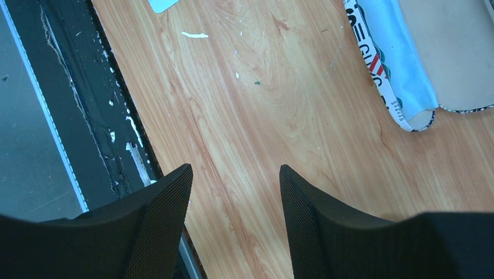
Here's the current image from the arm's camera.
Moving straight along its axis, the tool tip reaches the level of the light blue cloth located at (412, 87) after 0.103 m.
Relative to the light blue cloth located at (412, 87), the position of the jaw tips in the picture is lower.
